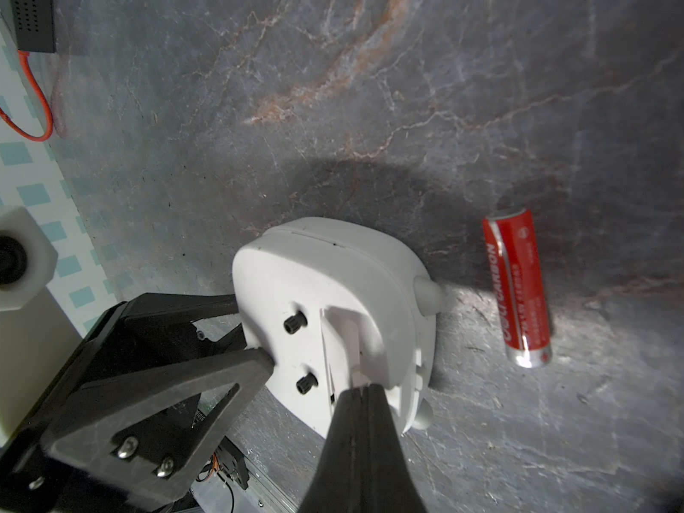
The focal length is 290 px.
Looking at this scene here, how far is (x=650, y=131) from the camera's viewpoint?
63 millimetres

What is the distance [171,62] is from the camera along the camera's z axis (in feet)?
0.581

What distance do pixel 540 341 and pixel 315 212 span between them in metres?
0.106

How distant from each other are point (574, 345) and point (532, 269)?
1.29 inches

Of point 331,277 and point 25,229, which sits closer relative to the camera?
point 331,277

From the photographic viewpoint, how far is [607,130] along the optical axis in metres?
0.068

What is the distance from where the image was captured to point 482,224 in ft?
0.315

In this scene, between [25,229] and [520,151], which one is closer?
[520,151]

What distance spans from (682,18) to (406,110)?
0.066m

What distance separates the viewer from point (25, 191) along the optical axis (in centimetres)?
48.0

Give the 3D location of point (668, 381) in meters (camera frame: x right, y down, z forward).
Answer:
(0.095, 0.034, 0.078)

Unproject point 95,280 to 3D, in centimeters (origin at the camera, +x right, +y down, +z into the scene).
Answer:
(-44.6, 4.0, 55.7)

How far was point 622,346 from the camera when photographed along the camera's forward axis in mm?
83

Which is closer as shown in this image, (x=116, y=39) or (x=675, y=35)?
(x=675, y=35)

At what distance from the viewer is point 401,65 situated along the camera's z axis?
0.094 meters

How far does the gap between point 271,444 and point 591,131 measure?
351 mm

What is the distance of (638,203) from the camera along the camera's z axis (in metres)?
0.069

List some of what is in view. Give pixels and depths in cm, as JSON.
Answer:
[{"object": "battery", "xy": [517, 289], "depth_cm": 8.4}]
